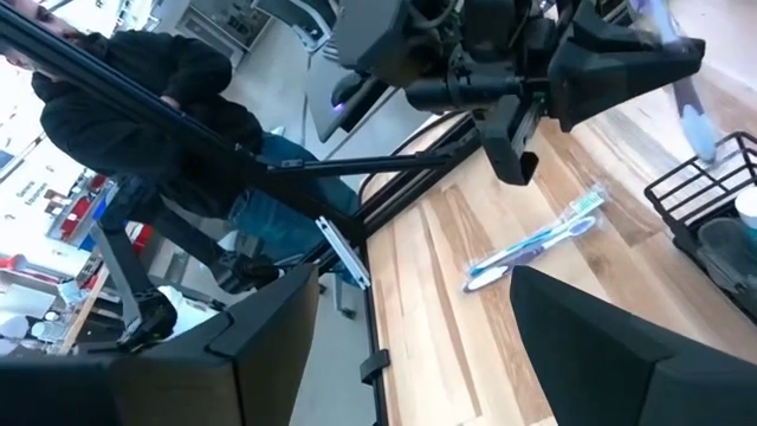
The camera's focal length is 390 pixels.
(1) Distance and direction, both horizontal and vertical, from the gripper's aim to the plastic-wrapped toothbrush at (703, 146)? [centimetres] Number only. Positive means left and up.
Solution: -18.5, +1.4
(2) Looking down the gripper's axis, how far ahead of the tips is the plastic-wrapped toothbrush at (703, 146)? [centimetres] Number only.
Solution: 13.4
